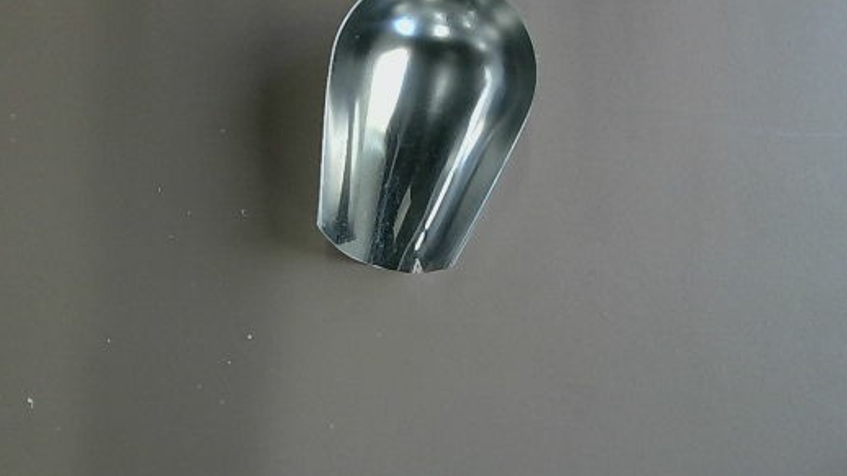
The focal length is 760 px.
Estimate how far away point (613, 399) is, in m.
0.39
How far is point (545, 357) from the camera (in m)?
0.39
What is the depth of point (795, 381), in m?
0.39
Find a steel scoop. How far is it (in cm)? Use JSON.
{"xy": [430, 80], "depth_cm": 36.8}
